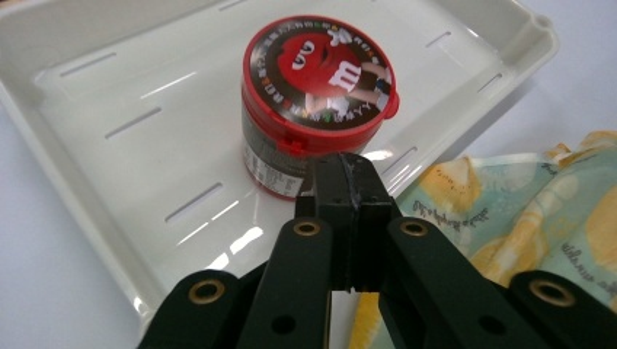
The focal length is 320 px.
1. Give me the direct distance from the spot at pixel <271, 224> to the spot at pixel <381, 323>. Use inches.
Around 3.0 in, point to point.
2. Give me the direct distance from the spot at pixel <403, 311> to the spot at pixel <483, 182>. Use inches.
Around 5.8 in, point to point.
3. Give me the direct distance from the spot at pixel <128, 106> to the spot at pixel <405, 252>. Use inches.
Around 7.6 in, point to point.
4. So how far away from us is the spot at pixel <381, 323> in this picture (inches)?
5.7 in or so.
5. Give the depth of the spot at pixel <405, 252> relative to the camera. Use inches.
Depth: 2.6 in.
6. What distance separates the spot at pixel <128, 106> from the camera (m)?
Its depth is about 0.195 m.
